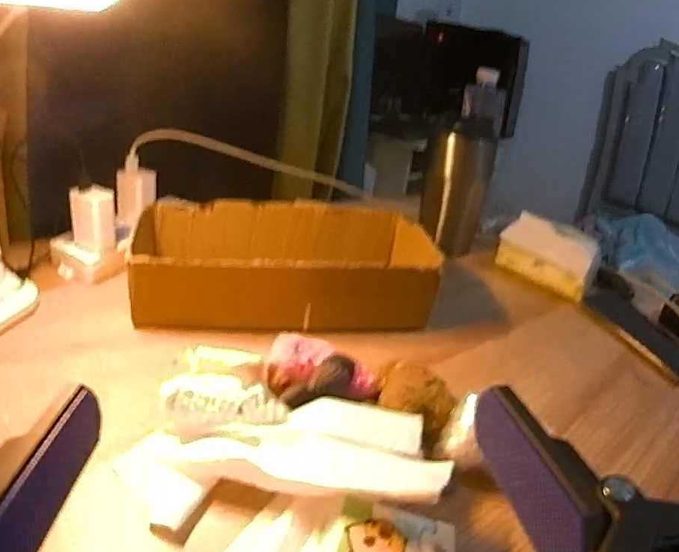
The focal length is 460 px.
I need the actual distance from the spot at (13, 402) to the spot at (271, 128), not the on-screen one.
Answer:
986mm
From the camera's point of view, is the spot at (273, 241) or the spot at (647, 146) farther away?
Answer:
the spot at (647, 146)
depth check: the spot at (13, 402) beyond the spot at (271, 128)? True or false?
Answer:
false
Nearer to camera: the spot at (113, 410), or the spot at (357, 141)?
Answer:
the spot at (113, 410)
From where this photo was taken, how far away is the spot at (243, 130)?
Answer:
1079mm
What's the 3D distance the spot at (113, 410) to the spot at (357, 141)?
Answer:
1064mm
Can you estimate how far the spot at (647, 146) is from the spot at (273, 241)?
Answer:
2054mm
